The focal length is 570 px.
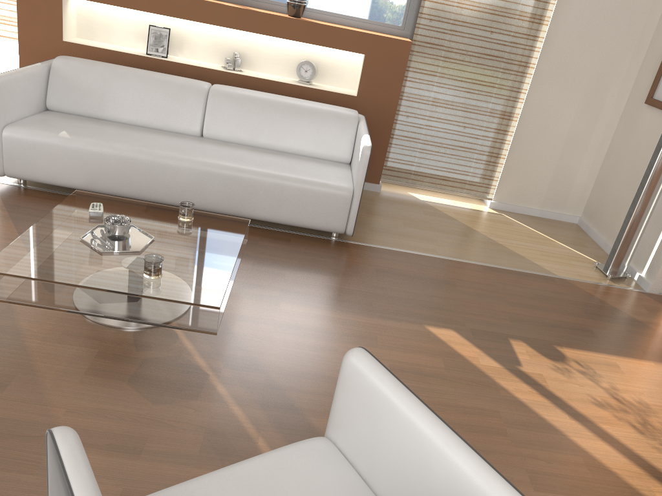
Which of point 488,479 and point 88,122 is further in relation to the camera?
point 88,122

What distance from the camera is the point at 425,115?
4600 millimetres

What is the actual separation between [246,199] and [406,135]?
1713mm

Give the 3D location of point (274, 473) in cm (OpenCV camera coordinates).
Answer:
(-14, 56, 141)

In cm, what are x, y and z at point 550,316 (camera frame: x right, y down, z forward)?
(126, 40, 330)

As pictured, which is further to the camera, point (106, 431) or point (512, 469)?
point (512, 469)

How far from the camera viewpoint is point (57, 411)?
6.47 ft

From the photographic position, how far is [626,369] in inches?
115

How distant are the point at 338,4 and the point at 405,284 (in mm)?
2455

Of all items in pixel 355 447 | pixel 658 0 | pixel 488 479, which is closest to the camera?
pixel 488 479

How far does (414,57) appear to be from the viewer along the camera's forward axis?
4.41m

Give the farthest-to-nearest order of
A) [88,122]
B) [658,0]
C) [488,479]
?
1. [658,0]
2. [88,122]
3. [488,479]

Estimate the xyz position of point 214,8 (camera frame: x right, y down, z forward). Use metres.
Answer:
(-0.85, -1.76, 4.19)

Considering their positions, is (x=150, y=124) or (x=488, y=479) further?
(x=150, y=124)

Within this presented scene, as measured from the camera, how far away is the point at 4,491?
1.66 m

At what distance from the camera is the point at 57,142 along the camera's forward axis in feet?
11.1

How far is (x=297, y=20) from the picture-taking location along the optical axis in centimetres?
422

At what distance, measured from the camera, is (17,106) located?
11.6ft

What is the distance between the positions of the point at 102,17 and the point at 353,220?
2.65 m

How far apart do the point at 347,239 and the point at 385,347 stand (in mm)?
1185

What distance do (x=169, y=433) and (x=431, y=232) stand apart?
104 inches

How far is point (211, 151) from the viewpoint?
3676 millimetres

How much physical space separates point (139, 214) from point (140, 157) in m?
0.75
